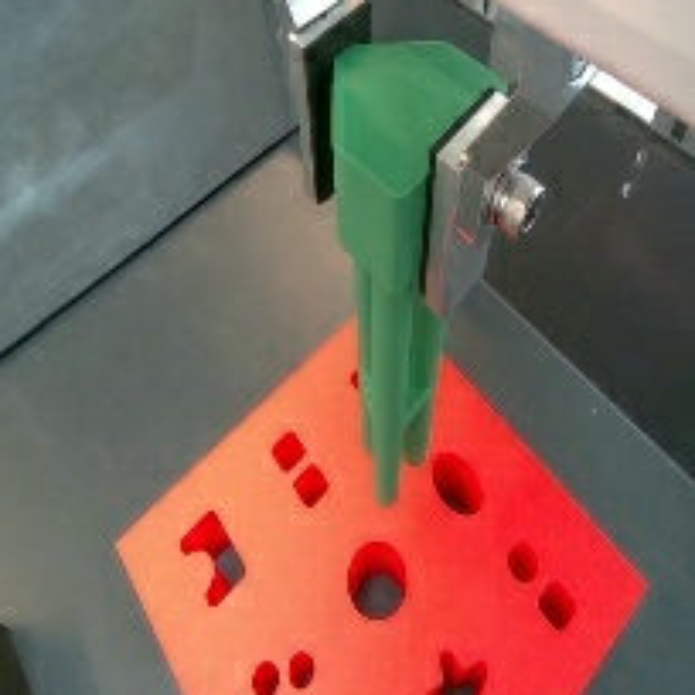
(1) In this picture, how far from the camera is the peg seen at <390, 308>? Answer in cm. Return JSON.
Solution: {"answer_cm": 14.4}
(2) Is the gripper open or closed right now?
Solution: It's closed on the green part.
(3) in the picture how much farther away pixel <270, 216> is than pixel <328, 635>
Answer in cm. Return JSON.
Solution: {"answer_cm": 21.8}
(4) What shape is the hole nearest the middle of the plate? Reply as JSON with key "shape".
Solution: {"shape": "round"}
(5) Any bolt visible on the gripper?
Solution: Yes, on the right jaw
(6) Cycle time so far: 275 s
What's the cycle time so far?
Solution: 275 s
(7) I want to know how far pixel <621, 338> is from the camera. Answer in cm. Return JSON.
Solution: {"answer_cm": 38.0}
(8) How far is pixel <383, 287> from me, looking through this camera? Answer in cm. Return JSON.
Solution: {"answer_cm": 13.7}
